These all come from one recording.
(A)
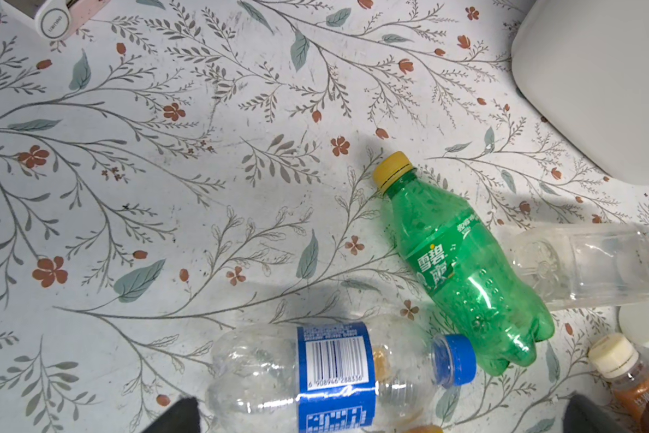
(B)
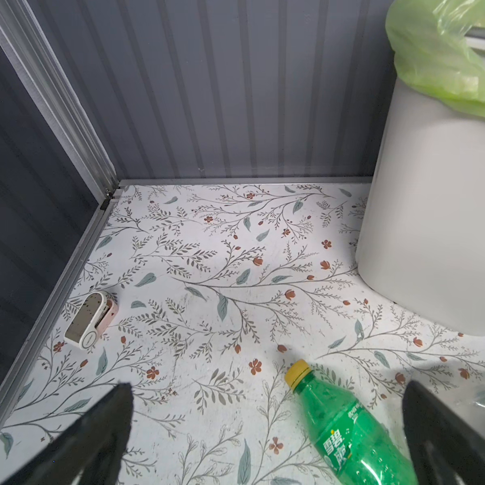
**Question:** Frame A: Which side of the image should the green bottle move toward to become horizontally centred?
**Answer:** left

